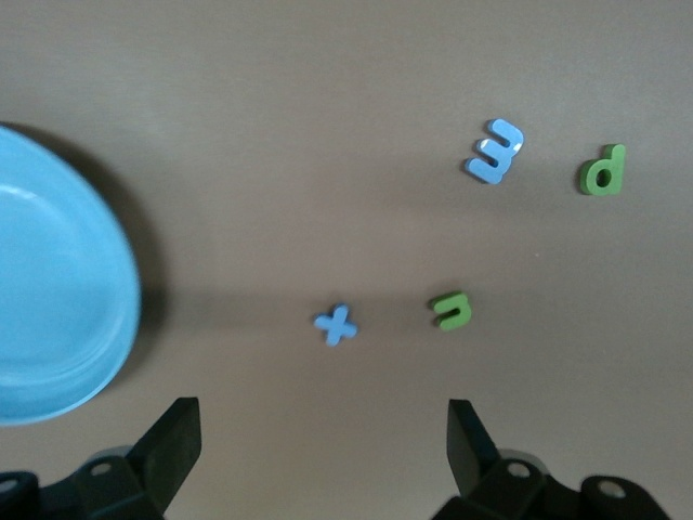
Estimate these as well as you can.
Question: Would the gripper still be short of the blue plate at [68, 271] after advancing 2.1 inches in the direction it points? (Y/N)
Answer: Y.

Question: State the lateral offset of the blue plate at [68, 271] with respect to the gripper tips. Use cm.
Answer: 17.5 centimeters to the left.

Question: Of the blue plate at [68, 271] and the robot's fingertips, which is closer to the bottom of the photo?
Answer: The robot's fingertips.

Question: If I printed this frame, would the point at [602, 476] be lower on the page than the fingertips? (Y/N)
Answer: Y.

